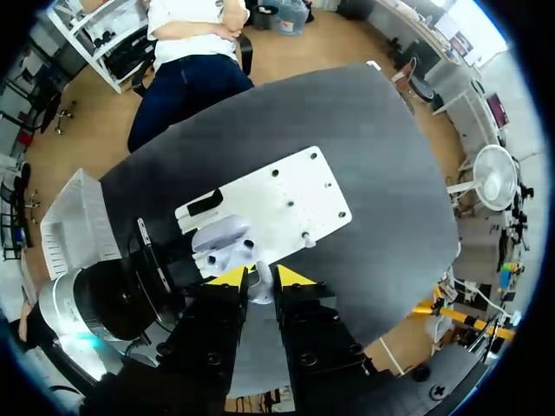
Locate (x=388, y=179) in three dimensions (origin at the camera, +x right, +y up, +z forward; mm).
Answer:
(271, 50, 343)

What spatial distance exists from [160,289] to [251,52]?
87.7 cm

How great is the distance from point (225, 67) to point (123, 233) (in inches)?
27.76

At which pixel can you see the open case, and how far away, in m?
(223, 244), 0.138 m

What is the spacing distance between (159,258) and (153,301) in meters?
0.044

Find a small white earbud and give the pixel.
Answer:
(259, 289)

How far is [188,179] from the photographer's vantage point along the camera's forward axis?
32.6 cm

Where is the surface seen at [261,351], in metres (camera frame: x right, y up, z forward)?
(-0.012, -0.318, 0.295)

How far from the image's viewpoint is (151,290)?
0.438 feet

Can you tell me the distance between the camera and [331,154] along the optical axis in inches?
13.46

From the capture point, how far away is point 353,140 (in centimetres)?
34.8

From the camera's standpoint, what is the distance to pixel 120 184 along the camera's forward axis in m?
0.318

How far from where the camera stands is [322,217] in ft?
1.057

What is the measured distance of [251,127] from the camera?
0.342 m

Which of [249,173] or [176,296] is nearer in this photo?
[176,296]

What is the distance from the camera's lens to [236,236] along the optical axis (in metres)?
0.137

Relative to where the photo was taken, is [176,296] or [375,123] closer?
[176,296]

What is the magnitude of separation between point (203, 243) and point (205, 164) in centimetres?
24.0

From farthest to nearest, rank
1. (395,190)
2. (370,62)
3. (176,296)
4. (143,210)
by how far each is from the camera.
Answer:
1. (370,62)
2. (395,190)
3. (143,210)
4. (176,296)
